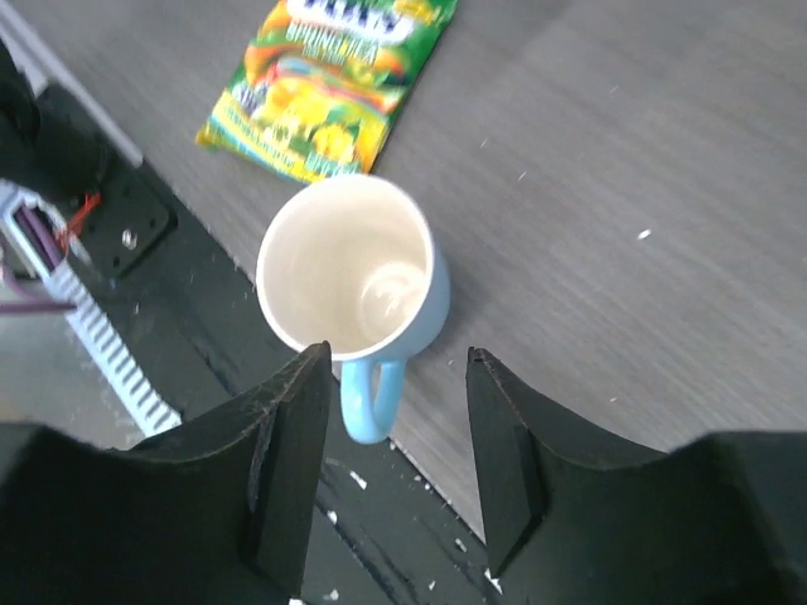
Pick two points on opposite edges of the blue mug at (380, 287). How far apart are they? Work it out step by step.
Actual span ≈ 7.4 cm
Edges: (295, 349), (437, 246)
Span in pixels = √((437 − 295)² + (349 − 246)²) = 175 px
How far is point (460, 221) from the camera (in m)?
0.312
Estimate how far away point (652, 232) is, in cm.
28.0
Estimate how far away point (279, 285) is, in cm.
23.1
